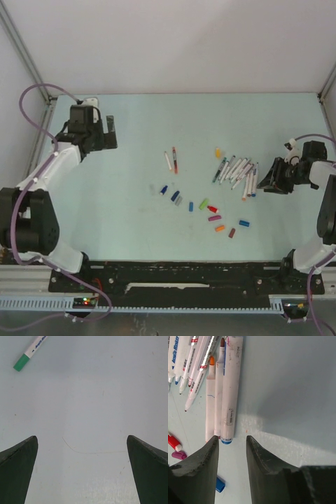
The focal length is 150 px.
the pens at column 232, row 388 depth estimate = 13.8 cm.
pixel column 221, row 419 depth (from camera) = 16.3 cm.
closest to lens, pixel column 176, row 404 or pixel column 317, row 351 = Pixel column 317, row 351.
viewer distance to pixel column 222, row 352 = 13.2 cm.
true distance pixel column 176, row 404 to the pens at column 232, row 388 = 12.4 cm.
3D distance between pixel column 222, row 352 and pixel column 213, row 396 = 4.7 cm.
